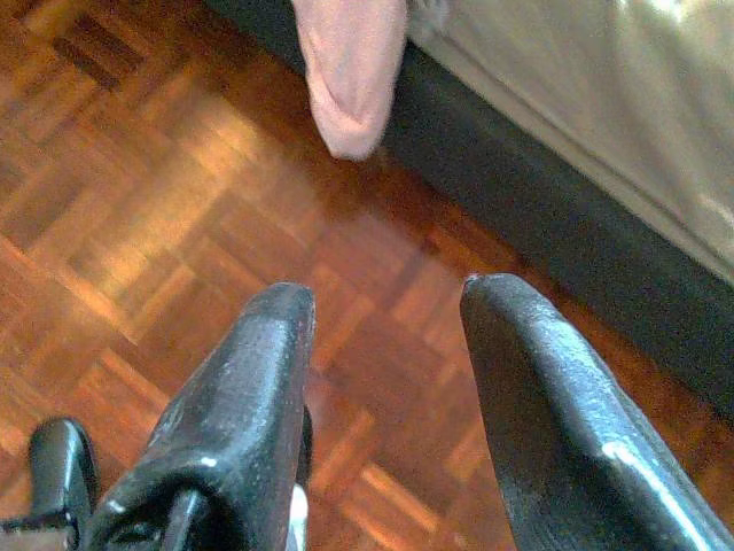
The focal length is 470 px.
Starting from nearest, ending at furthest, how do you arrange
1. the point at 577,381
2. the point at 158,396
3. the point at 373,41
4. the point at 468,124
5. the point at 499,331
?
the point at 577,381 → the point at 499,331 → the point at 373,41 → the point at 468,124 → the point at 158,396

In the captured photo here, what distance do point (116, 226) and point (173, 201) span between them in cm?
8.9

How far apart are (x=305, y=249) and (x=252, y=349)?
63.3 centimetres

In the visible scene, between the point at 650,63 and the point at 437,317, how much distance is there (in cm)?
42.7

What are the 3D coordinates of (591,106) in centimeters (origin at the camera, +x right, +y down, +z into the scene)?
(20.1, -14.4, 40.2)

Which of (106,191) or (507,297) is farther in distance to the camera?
(106,191)

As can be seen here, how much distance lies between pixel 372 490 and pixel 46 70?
801 mm

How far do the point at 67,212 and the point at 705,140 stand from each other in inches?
30.48

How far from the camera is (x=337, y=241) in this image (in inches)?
27.51

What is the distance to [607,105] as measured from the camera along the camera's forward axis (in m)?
0.392

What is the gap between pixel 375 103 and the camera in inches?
18.23

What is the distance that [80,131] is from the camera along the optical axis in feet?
2.305

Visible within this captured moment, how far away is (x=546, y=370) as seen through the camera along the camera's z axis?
63 millimetres

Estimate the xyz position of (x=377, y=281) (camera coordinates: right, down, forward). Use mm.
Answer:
(22, 17, 694)

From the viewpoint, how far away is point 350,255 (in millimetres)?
697

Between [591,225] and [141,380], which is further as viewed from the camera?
[141,380]

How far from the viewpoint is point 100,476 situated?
62.1 cm

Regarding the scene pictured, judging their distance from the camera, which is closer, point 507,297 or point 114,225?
point 507,297

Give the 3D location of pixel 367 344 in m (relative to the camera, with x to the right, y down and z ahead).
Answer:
(0.007, 0.109, 0.678)

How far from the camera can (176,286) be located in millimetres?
668

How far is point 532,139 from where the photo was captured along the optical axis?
0.472 metres

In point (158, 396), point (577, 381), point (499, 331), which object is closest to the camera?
point (577, 381)

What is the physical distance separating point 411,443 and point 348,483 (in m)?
0.104
